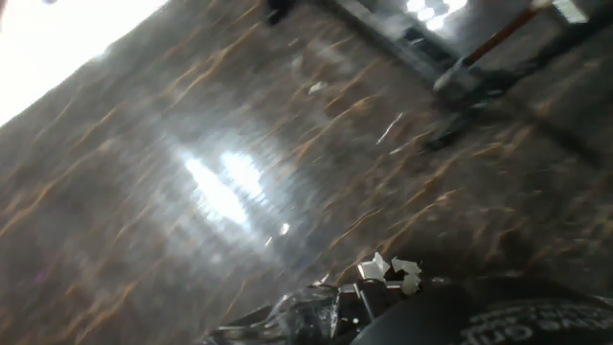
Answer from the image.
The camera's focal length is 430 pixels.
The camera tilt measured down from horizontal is 84°.
